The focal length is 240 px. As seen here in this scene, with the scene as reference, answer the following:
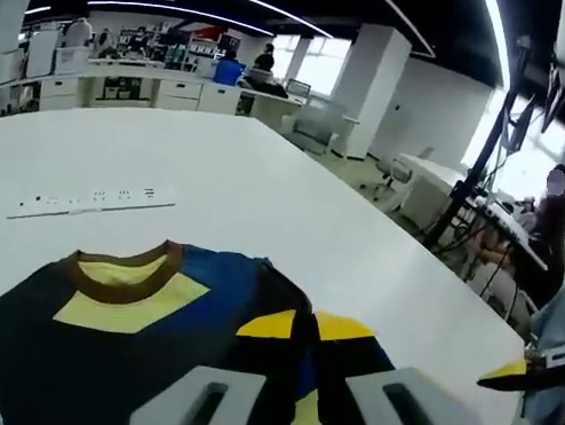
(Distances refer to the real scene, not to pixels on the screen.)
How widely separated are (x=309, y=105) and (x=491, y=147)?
238.0cm

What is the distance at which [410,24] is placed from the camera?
104.77 inches

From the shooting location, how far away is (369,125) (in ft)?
13.895

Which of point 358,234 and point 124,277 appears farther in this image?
point 358,234

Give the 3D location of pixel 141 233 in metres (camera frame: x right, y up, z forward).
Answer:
(-0.176, -0.026, 0.263)

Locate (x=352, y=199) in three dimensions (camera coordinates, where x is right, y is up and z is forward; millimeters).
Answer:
(166, 30, 554)

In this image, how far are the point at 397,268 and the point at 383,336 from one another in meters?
0.156

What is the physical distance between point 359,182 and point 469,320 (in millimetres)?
3165

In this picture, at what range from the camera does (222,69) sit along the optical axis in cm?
209.8

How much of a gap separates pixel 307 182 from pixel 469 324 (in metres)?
0.451

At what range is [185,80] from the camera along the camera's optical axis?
71.22 inches

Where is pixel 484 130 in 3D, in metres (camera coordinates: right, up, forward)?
(3.721, 1.547, 3.128)

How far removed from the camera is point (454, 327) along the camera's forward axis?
271 mm

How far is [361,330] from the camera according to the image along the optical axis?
87mm

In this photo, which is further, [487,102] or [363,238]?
[487,102]

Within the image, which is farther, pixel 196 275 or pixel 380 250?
pixel 380 250

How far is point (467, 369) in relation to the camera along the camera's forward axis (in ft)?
0.661

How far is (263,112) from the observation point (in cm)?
323.1

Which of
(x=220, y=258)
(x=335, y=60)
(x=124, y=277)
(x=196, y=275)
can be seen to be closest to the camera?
(x=124, y=277)

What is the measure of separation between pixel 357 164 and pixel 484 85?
3198 mm

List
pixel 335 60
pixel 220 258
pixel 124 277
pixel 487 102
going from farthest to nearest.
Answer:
1. pixel 335 60
2. pixel 487 102
3. pixel 220 258
4. pixel 124 277

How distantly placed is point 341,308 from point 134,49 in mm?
6167

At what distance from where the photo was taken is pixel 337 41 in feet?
15.736
